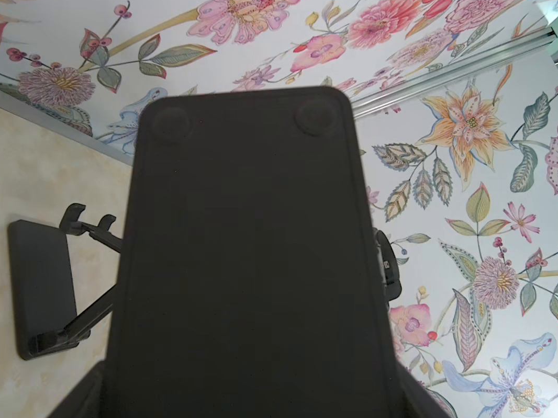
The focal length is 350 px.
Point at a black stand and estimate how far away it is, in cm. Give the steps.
Pixel: (47, 331)
Opposite edges: (62, 216), (73, 347)
Size in pixels = sqrt((73 - 62)**2 + (347 - 216)**2) = 131 px
Real size ~ 11.3 cm
Distance = focal length * real size / size in pixels = 350 * 11.3 / 131 = 30.2 cm
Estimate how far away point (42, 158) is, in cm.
39.8
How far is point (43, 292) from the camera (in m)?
0.327
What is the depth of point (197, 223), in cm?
8.7
